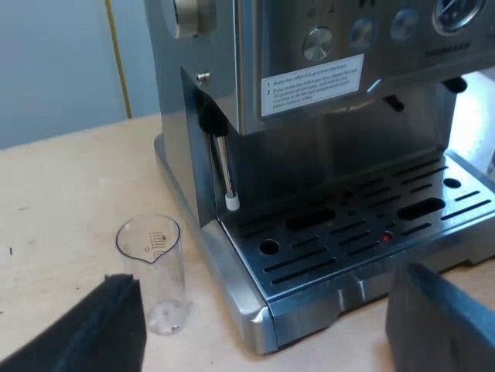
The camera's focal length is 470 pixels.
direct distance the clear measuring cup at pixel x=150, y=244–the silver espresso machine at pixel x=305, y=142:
18.1 centimeters.
